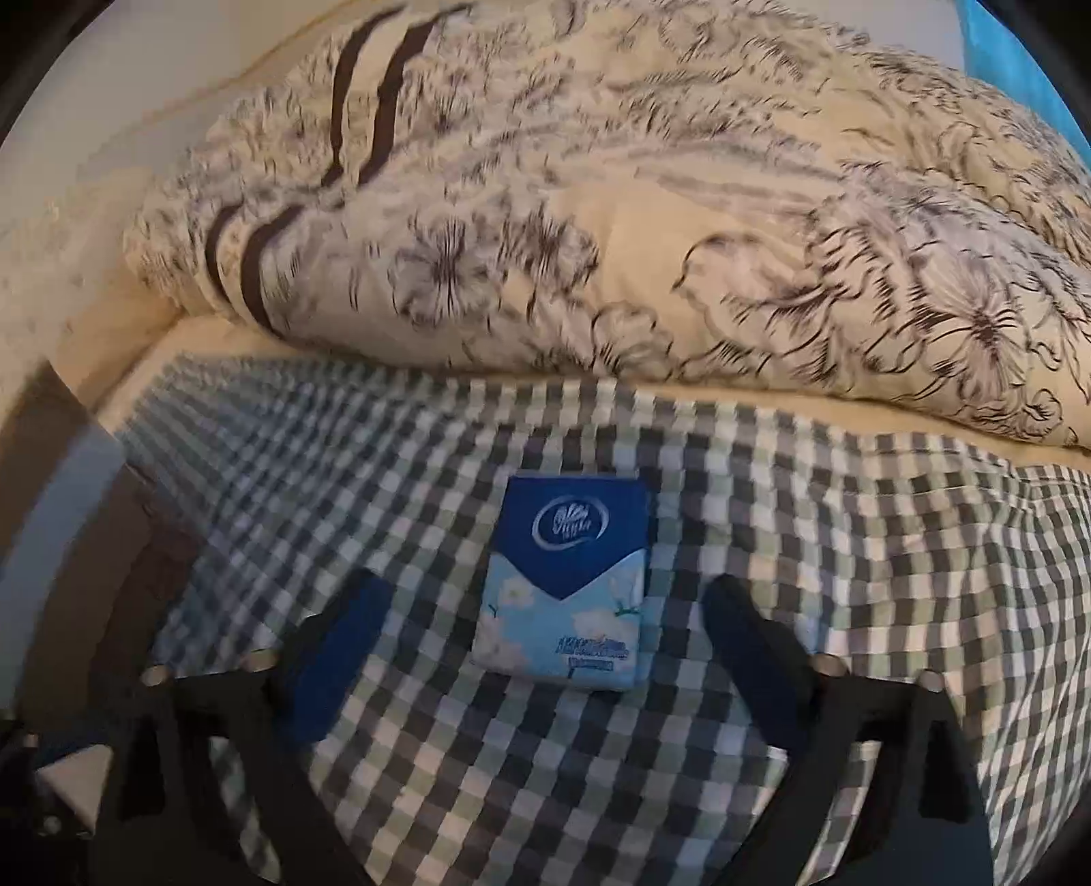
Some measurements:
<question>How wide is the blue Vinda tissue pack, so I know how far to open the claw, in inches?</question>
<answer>2.0 in</answer>
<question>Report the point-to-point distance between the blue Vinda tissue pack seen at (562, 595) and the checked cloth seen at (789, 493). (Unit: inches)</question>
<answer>3.7 in</answer>
